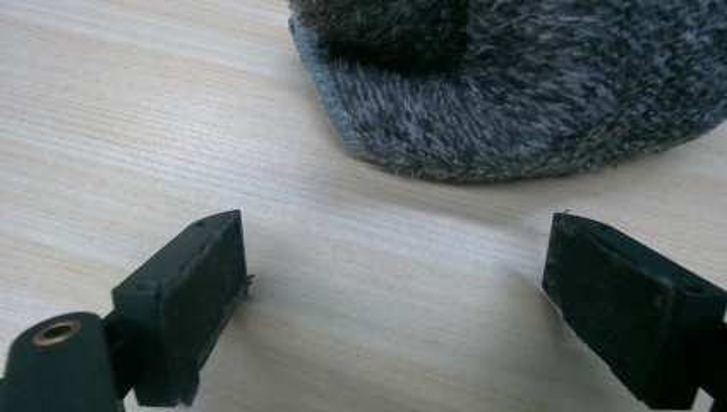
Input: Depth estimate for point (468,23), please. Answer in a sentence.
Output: The distance from the camera to point (468,23) comes out to 3.8 inches.
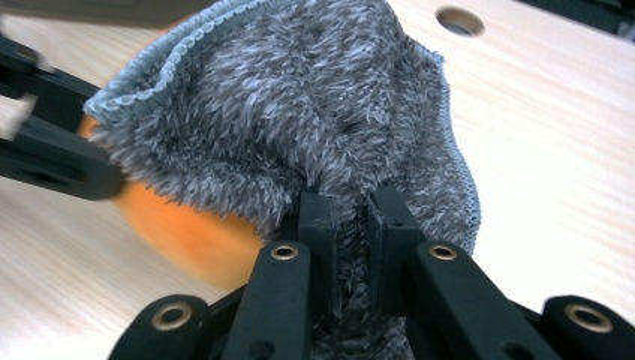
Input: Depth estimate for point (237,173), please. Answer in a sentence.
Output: The distance from the camera to point (237,173) comes out to 3.6 inches.
